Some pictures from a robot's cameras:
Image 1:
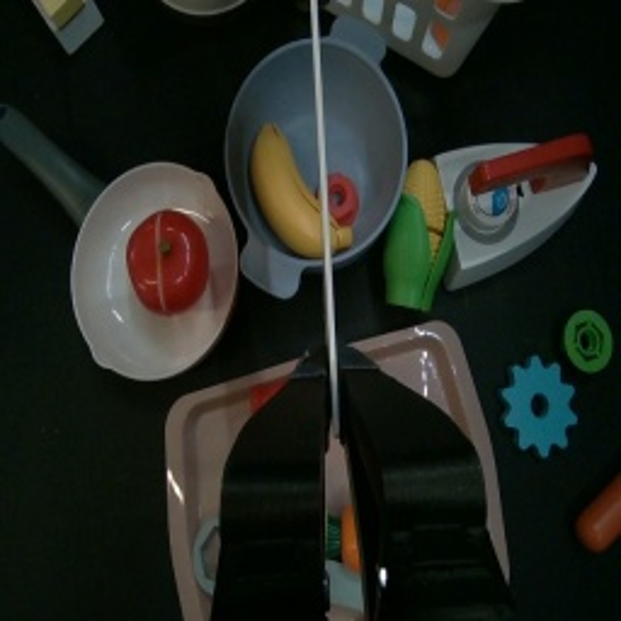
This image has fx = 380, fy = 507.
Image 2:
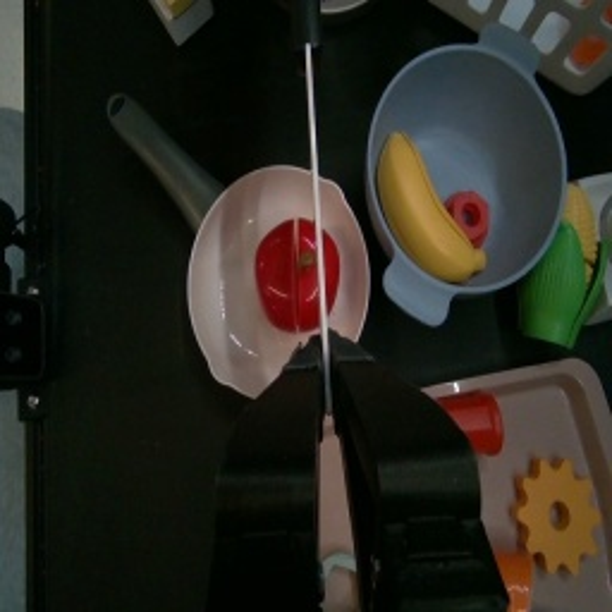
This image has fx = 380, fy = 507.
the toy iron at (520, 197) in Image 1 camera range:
27.5 centimetres
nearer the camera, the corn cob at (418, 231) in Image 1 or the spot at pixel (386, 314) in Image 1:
The corn cob at (418, 231) in Image 1
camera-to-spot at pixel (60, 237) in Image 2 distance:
28.6 centimetres
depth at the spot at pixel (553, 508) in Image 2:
24.7 centimetres
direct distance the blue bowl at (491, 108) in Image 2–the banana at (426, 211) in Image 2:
7.2 centimetres
